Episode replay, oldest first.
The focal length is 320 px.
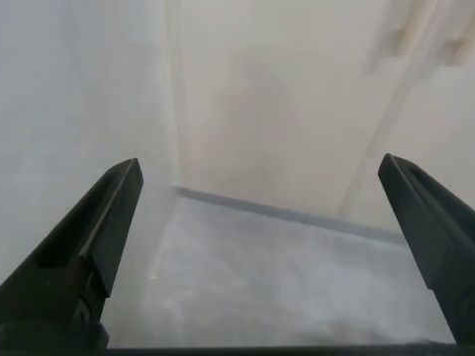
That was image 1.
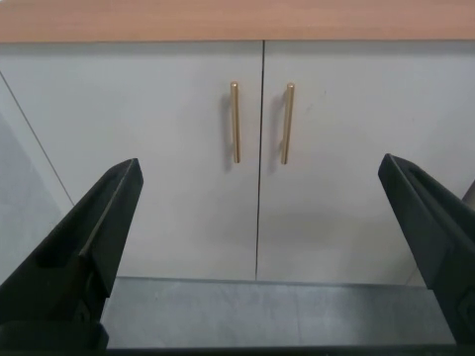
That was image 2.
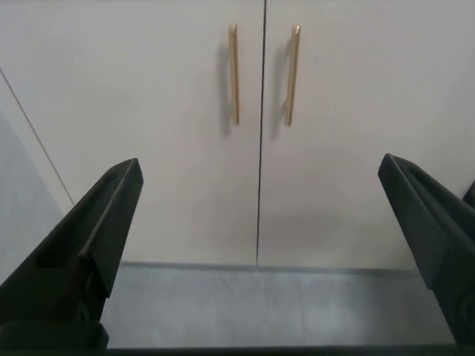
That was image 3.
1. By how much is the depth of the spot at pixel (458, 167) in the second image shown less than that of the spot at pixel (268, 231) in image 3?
15.3 cm
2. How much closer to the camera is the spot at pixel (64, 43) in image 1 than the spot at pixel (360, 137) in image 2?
15.8 cm
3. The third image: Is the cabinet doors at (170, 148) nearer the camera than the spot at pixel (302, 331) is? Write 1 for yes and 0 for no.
1
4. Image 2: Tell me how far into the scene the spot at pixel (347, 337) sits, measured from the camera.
about 85.2 cm
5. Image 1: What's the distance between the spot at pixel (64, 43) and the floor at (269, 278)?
about 66.2 cm
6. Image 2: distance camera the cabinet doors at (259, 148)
about 55.2 cm
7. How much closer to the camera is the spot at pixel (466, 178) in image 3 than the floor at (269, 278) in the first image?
24.0 cm
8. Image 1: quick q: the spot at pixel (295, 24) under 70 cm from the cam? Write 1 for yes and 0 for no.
1
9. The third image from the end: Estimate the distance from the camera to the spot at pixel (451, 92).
about 51.0 cm
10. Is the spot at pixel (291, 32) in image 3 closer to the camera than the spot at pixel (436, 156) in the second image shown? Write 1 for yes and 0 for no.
1
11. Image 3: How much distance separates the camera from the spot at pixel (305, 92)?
about 47.4 cm
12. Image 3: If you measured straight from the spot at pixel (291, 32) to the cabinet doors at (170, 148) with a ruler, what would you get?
about 27.1 cm
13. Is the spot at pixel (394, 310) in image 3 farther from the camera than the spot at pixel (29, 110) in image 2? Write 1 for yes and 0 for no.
1
